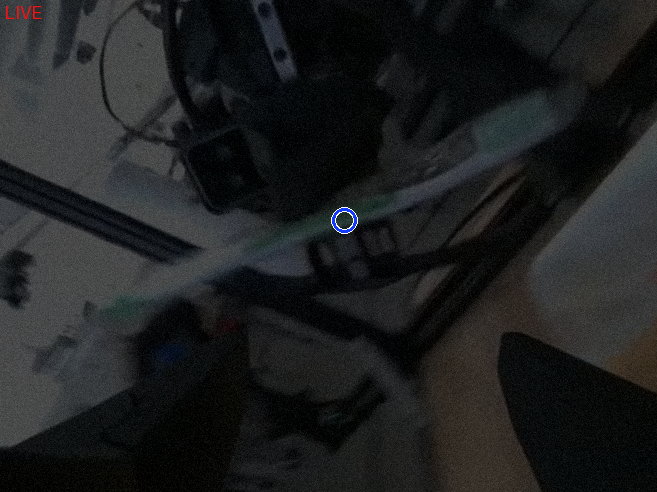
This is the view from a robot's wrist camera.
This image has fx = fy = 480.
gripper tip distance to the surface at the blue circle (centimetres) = 8
